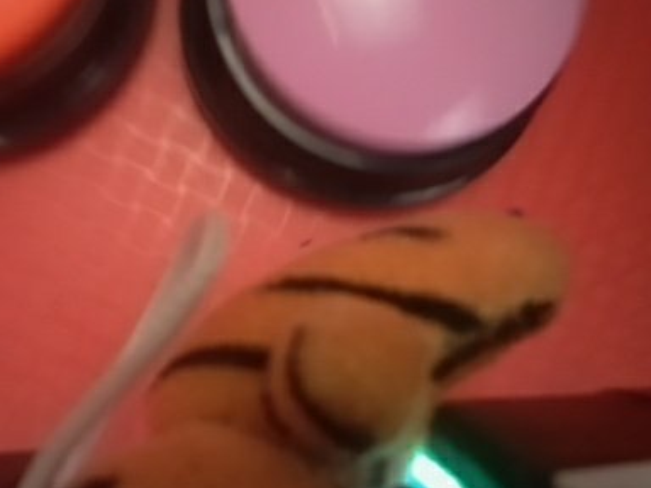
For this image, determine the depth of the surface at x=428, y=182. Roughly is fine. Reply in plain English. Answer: The surface at x=428, y=182 has a depth from the camera of 5 inches.
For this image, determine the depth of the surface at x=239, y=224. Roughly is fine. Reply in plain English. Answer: The surface at x=239, y=224 has a depth from the camera of 5 inches.
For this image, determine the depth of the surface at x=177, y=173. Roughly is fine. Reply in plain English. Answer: The surface at x=177, y=173 has a depth from the camera of 5 inches.
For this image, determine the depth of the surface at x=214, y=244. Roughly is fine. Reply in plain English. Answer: The surface at x=214, y=244 has a depth from the camera of 5 inches.
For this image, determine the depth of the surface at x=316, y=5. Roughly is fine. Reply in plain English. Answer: The surface at x=316, y=5 has a depth from the camera of 4 inches.
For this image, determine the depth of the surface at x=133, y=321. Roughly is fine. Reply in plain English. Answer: The surface at x=133, y=321 has a depth from the camera of 5 inches.
